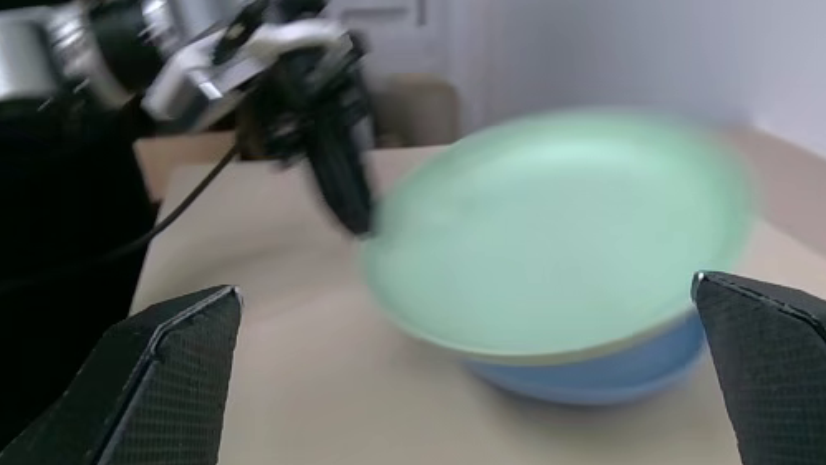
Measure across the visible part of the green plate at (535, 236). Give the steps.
Real size ~ 19.4 cm
Endpoints: (376, 236), (745, 236)
Apparent size = 745 - 376 = 369 px
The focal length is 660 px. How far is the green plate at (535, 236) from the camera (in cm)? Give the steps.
Depth = focal length * real size / apparent size = 660 * 19.4 / 369 = 34.7 cm
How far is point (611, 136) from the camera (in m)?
0.386
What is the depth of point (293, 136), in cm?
36.4
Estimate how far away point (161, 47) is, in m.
0.376
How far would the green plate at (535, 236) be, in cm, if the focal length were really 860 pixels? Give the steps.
Depth = focal length * real size / apparent size = 860 * 19.4 / 369 = 45.2 cm
